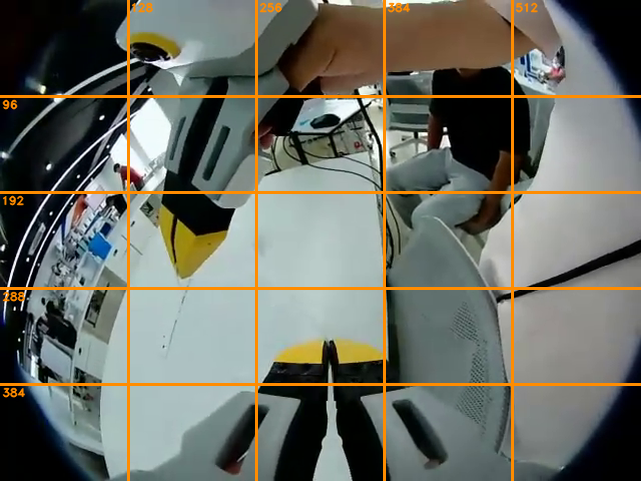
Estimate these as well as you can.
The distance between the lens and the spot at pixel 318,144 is 226.0 centimeters.
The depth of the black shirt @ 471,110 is 50.6 centimeters.
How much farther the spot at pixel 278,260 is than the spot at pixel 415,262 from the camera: 20.0 centimeters.
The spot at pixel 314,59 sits 7.1 centimeters from the camera.
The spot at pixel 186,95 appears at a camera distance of 8.1 centimeters.
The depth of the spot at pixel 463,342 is 18.9 centimeters.
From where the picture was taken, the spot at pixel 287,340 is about 36.9 centimeters away.
